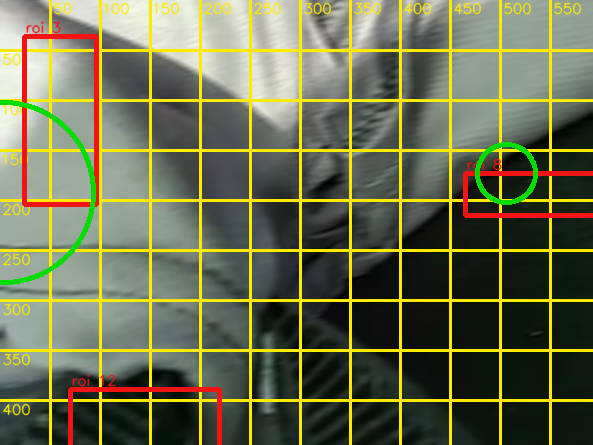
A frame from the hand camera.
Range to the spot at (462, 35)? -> 0.205 m
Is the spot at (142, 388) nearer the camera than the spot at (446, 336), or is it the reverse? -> The spot at (142, 388)
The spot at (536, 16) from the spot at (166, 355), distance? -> 0.135 m
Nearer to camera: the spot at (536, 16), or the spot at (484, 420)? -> The spot at (536, 16)
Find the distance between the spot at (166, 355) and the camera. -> 0.131 m
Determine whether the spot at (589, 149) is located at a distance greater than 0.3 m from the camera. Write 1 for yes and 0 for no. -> 0
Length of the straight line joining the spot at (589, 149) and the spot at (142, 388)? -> 0.155 m
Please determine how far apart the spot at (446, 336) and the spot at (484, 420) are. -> 0.032 m
